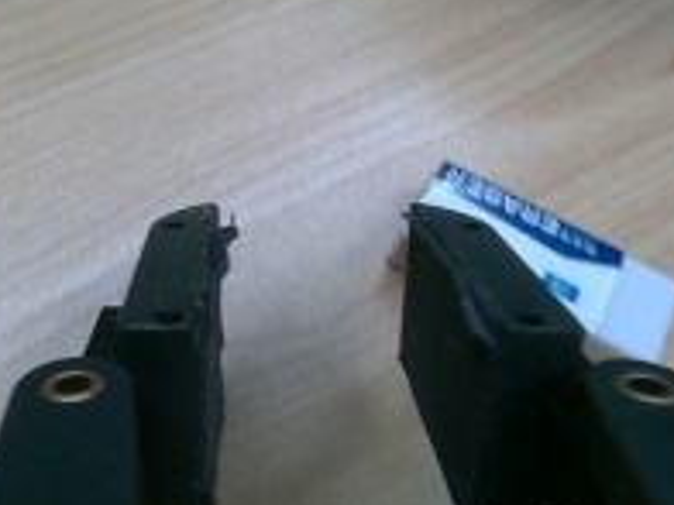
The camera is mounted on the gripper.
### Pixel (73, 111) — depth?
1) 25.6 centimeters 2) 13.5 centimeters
2

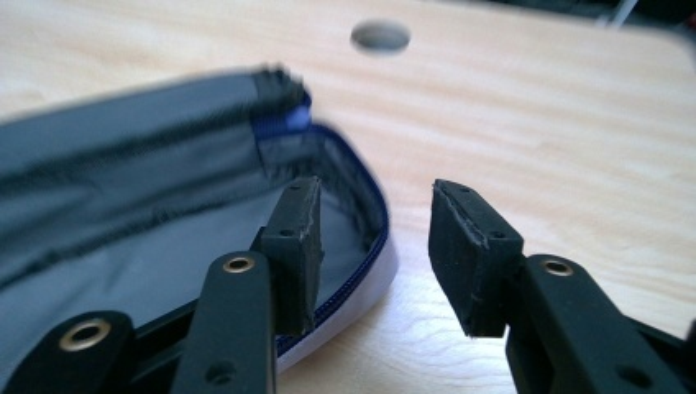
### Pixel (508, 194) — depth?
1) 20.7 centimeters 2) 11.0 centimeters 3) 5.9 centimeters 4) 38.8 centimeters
1

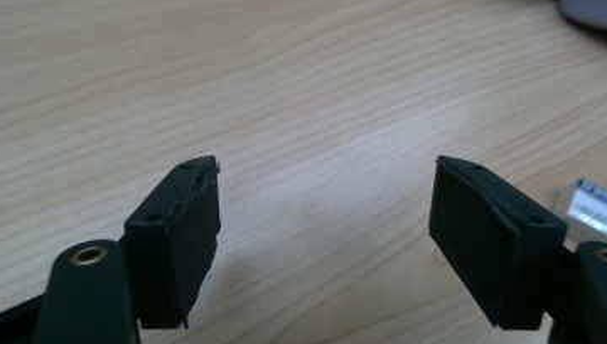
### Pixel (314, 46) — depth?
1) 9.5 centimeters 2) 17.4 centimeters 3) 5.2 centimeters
2

